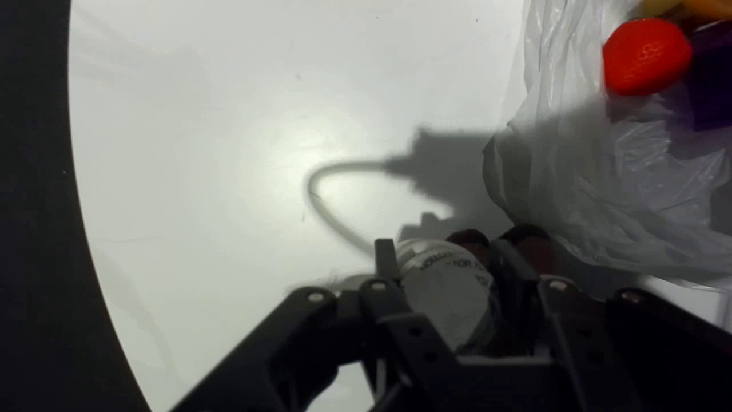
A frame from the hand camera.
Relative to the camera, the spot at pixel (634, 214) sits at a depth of 25.2 centimetres.
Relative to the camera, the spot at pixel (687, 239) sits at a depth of 24.0 centimetres.
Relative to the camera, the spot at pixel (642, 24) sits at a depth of 24.4 centimetres.
